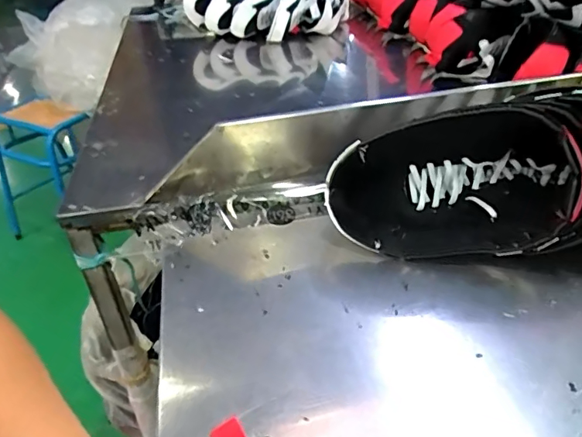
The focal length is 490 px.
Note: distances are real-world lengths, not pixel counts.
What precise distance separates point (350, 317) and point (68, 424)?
0.253m

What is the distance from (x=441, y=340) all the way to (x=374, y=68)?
0.964 meters

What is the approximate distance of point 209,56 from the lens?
1.255 metres

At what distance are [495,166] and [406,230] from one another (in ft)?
0.387

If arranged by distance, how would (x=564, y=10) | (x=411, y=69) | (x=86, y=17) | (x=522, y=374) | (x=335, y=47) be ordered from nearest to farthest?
(x=522, y=374), (x=564, y=10), (x=411, y=69), (x=335, y=47), (x=86, y=17)

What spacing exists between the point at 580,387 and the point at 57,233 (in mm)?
2147

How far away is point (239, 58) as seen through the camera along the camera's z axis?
49.16 inches

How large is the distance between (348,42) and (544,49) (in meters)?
0.651

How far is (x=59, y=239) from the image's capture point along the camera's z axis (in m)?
2.156

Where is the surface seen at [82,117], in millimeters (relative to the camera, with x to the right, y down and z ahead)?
(-748, -362, 1759)

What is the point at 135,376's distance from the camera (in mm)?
769

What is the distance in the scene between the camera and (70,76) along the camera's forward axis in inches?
65.76

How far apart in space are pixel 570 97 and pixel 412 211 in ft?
0.614

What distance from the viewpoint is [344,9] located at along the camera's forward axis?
4.160 ft

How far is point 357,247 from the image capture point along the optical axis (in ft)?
1.706

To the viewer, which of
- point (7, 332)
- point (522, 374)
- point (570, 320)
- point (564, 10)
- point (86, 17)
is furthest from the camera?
point (86, 17)

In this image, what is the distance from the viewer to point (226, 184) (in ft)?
1.986

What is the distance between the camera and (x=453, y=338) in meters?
0.419

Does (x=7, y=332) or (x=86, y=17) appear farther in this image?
(x=86, y=17)

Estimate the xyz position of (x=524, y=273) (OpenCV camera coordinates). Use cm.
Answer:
(23.2, 5.4, 48.5)

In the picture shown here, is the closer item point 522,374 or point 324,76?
point 522,374

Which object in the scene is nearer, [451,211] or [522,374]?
[522,374]

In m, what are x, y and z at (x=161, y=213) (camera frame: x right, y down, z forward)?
(-0.158, -0.006, 0.599)
